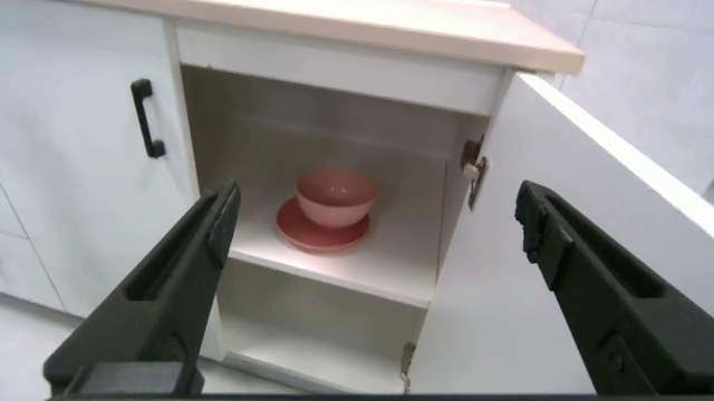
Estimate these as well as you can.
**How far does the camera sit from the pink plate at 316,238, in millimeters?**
581 mm

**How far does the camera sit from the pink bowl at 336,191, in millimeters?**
681 mm

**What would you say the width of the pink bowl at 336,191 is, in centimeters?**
12.8 cm

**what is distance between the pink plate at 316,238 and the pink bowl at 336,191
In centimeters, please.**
13.1 cm

